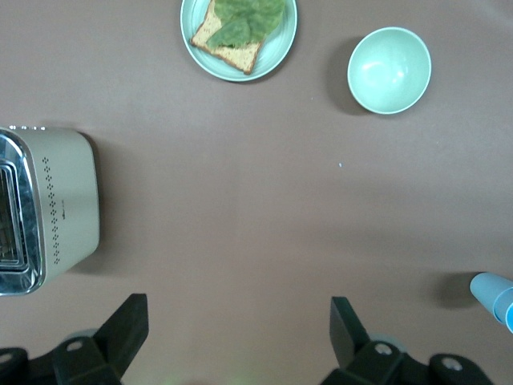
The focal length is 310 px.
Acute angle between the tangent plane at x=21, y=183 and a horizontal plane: 9 deg
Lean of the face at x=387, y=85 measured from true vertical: 80 deg
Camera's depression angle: 80 deg
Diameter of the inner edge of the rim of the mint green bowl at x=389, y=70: 5 in
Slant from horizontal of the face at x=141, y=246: 0 deg
